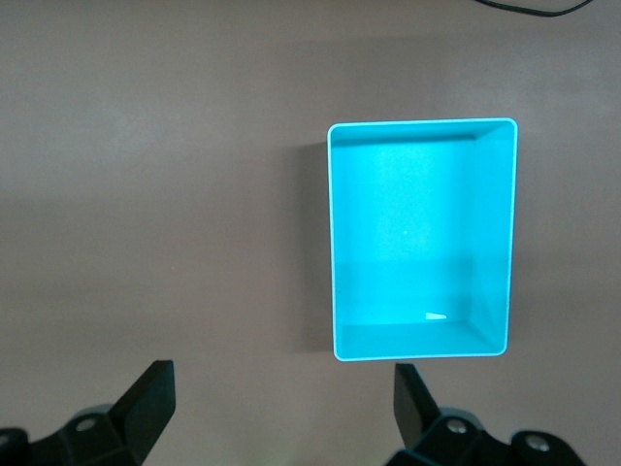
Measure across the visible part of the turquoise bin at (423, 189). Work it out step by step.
Real size ≈ 25.2 cm
Opposite edges: (331, 242), (511, 236)
Apparent size = sqrt((511 - 331)^2 + (242 - 236)^2) = 180 px
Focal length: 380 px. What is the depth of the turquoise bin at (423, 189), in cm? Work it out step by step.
Depth = focal length * real size / apparent size = 380 * 25.2 / 180 = 53.2 cm
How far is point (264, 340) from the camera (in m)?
0.612
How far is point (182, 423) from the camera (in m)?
0.635
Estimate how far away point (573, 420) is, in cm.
62.3
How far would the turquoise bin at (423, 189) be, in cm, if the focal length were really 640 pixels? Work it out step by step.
Depth = focal length * real size / apparent size = 640 * 25.2 / 180 = 89.6 cm
